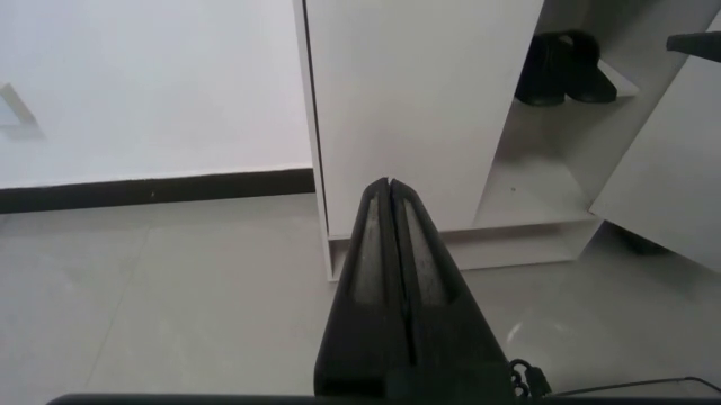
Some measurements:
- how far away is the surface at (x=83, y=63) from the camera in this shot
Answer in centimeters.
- 67.3 cm
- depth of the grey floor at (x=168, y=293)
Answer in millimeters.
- 741 mm
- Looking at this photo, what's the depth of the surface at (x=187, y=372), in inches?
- 25.2 in
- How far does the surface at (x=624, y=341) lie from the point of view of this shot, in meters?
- 0.691 m
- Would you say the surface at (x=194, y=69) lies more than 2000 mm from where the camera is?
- No
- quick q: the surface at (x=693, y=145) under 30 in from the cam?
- Yes
